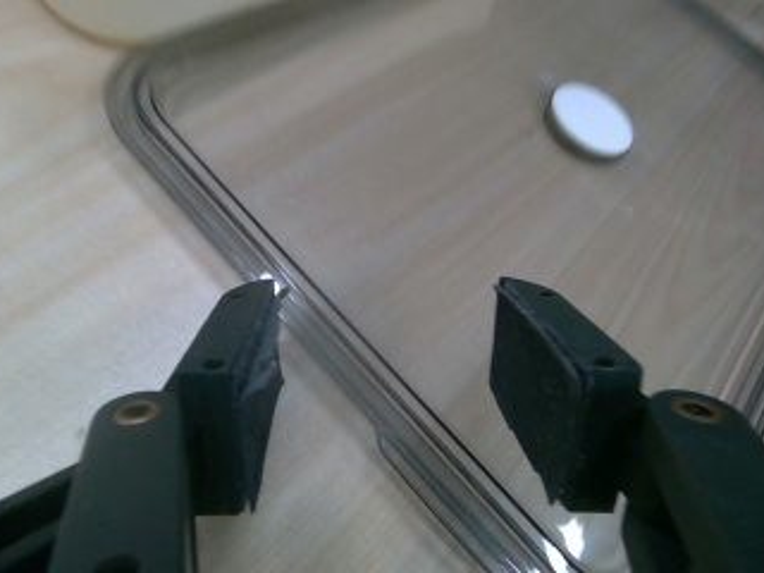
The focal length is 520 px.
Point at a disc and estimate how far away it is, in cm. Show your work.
Pixel: (590, 118)
Endpoints: (551, 99), (628, 145)
Apparent size = √((628 - 551)² + (145 - 99)²) = 90 px
True size ≈ 3.6 cm
Distance = focal length × true size / apparent size = 520 × 3.6 / 90 = 20.8 cm
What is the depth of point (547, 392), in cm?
7.8
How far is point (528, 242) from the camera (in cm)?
16.9
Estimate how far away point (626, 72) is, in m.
0.23
